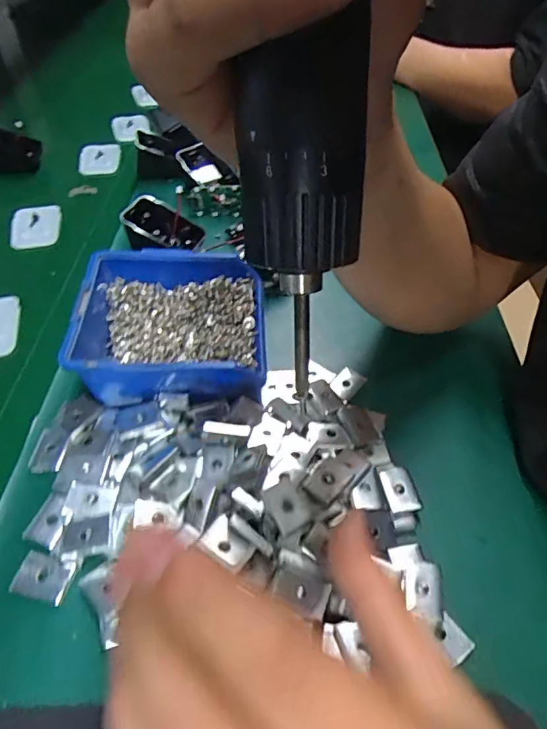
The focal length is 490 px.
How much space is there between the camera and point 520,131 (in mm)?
268

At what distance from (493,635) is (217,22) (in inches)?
11.73

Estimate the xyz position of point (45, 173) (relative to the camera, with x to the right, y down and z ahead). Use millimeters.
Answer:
(-261, -219, 561)

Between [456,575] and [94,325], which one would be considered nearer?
[456,575]

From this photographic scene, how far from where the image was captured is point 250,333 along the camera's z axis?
13.31 inches

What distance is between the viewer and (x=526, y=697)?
0.241 m

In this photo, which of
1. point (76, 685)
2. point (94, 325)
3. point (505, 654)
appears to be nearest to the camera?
point (76, 685)

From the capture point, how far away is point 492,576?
27.8 cm

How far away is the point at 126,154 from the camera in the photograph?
0.597 metres

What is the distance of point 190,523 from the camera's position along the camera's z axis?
10.76 inches

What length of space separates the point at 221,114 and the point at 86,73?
3.474 feet

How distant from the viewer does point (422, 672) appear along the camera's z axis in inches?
5.36

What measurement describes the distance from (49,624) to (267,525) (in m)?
0.120

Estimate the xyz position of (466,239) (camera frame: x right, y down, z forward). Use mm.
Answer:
(122, -79, 310)

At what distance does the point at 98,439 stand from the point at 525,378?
278 mm

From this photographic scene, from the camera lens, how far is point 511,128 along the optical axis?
274mm

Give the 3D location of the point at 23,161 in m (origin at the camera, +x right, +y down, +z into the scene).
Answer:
(-0.288, -0.234, 0.563)

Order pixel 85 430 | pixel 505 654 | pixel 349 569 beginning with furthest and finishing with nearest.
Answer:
pixel 85 430
pixel 505 654
pixel 349 569

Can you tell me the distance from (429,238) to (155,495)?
9.03 inches

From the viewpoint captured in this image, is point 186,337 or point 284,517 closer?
point 284,517

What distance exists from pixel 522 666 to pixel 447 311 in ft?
0.689

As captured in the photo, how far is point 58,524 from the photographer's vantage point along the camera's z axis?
27.6 cm

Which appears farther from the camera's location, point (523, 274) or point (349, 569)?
point (523, 274)
